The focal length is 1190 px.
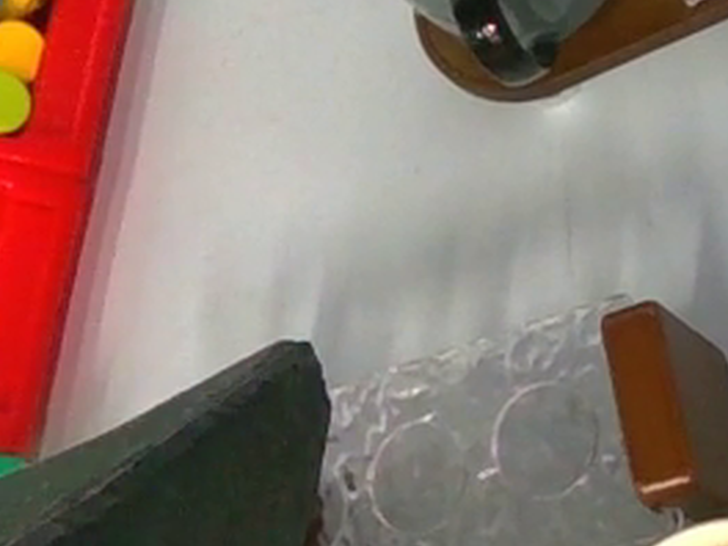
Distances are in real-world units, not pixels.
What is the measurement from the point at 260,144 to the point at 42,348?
12.5 centimetres

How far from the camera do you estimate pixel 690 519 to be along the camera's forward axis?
348 mm

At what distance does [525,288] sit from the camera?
45.9 cm

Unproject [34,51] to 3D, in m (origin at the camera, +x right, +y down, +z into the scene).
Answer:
(-0.142, -0.100, 0.579)

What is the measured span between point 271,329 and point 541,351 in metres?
0.132

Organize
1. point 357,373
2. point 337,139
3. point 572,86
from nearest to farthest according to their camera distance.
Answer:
point 572,86 → point 357,373 → point 337,139

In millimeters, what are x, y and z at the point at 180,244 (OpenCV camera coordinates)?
(-77, -13, 562)

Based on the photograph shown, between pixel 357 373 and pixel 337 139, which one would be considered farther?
pixel 337 139

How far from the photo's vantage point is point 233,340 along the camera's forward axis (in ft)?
1.737

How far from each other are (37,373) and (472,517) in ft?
0.706

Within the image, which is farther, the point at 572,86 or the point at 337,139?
the point at 337,139

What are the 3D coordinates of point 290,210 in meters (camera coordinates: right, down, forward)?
(-0.029, -0.027, 0.533)

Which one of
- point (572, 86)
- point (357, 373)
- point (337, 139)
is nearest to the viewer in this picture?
point (572, 86)

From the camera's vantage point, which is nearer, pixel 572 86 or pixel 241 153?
pixel 572 86

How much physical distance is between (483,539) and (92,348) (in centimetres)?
22.2

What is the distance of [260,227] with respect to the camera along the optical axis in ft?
1.770

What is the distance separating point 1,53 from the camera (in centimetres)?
57.3

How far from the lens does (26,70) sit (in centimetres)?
57.8

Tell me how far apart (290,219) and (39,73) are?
136mm

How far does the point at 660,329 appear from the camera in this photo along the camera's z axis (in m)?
0.341

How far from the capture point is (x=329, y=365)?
49.9 centimetres

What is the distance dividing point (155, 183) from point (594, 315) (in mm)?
240

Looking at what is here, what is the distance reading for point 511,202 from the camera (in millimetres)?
473
